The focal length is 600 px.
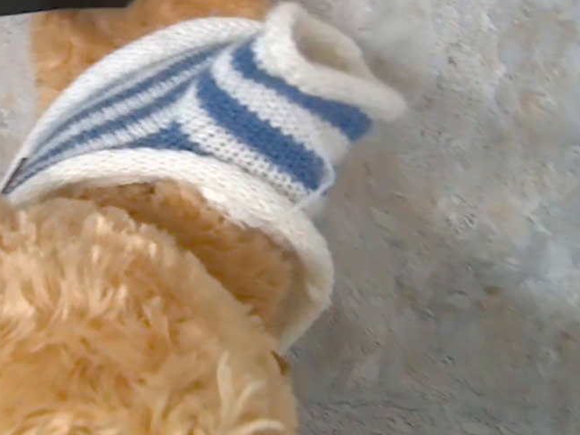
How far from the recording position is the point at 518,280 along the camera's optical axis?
25.4cm

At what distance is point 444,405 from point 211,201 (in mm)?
130

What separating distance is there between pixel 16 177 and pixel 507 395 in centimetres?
18.5

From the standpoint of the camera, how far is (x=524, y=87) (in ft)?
0.92

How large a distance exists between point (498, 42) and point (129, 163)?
0.644 ft

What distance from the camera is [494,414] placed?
0.789 feet

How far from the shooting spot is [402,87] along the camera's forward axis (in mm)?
283

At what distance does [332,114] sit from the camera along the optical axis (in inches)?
7.30

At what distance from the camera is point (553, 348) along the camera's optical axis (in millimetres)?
247

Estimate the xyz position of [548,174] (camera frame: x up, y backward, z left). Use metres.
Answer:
(0.017, -0.267, -0.098)

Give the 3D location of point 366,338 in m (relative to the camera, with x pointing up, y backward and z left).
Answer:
(-0.043, -0.251, -0.026)

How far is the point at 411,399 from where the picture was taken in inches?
9.58

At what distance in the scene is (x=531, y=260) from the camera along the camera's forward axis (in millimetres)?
256

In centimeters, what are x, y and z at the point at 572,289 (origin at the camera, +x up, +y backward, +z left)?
(-2.3, -25.2, -9.9)

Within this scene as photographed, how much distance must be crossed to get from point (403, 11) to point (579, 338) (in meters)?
0.15

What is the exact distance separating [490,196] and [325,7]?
0.370 ft

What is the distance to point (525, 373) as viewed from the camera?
24.4 centimetres
